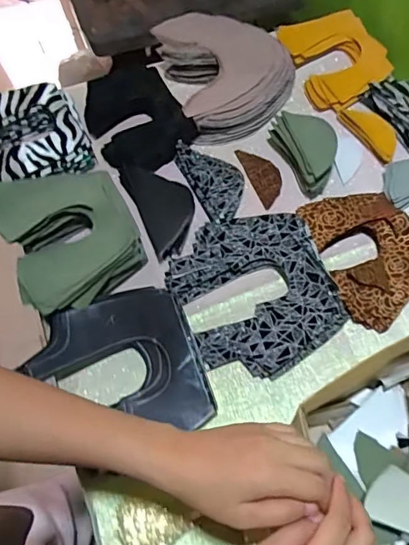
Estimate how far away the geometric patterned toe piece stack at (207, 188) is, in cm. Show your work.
Opposite edges: (182, 144), (228, 221)
Physical span ~ 12.3 cm
Span in pixels = sqrt((228 - 182)**2 + (221 - 144)**2) = 90 px
Focal length ~ 490 px
Distance from the camera = focal length * physical span / span in pixels = 490 * 12.3 / 90 = 67.0 cm
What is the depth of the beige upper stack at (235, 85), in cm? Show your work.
Opposite edges: (194, 12), (244, 138)
Physical span ~ 20.1 cm
Span in pixels = sqrt((244 - 194)**2 + (138 - 12)**2) = 136 px
Distance from the camera = focal length * physical span / span in pixels = 490 * 20.1 / 136 = 72.4 cm
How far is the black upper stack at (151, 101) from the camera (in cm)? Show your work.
Opposite edges: (105, 75), (165, 165)
Physical span ~ 15.8 cm
Span in pixels = sqrt((165 - 105)**2 + (165 - 75)**2) = 108 px
Distance from the camera = focal length * physical span / span in pixels = 490 * 15.8 / 108 = 71.7 cm
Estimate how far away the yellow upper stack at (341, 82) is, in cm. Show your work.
Opposite edges: (309, 20), (351, 105)
Physical span ~ 15.0 cm
Span in pixels = sqrt((351 - 309)**2 + (105 - 20)**2) = 95 px
Distance from the camera = focal length * physical span / span in pixels = 490 * 15.0 / 95 = 77.4 cm
